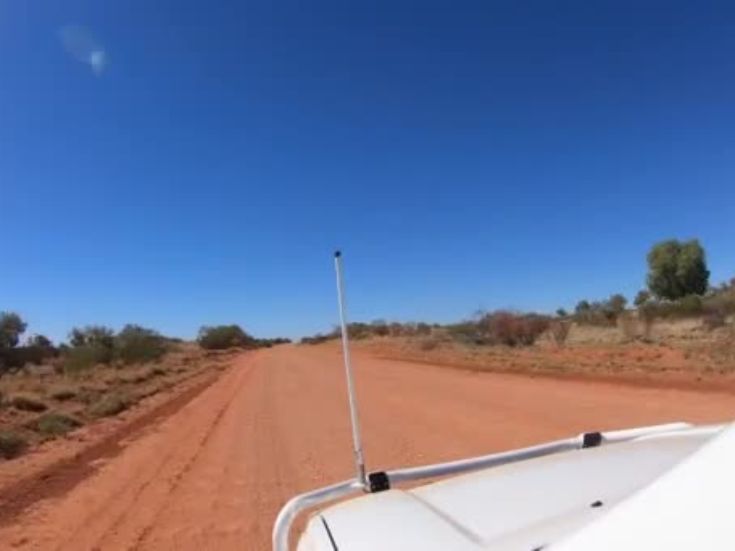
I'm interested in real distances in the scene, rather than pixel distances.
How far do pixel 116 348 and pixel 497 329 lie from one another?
3198 cm

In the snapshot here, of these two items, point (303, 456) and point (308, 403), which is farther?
point (308, 403)

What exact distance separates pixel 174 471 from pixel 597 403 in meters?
7.32

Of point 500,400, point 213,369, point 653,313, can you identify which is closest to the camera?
point 500,400

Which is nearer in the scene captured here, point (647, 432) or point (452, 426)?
point (647, 432)

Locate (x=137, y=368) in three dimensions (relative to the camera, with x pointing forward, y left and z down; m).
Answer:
(36.90, 14.81, 5.98)

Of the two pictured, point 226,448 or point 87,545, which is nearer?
point 87,545

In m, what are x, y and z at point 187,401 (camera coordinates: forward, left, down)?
(18.06, 5.66, 3.99)

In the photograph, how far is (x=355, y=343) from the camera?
5433 cm

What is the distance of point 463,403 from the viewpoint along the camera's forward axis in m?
11.9

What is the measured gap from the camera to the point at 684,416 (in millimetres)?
8609

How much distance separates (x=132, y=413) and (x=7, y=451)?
514cm

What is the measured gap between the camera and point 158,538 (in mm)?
5420

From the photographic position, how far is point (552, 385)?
1370 centimetres

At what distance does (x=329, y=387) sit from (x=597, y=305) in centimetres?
2899

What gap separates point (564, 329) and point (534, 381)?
51.5ft

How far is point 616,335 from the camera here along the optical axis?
26899 mm

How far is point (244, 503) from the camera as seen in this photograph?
630 centimetres

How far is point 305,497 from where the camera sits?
240 centimetres

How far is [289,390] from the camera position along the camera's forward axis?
17402mm

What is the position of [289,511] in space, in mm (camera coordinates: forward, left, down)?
(2335, 317, 955)

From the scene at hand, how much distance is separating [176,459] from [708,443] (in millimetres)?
9288

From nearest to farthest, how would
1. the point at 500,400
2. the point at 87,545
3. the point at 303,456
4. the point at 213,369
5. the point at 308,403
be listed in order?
the point at 87,545 < the point at 303,456 < the point at 500,400 < the point at 308,403 < the point at 213,369
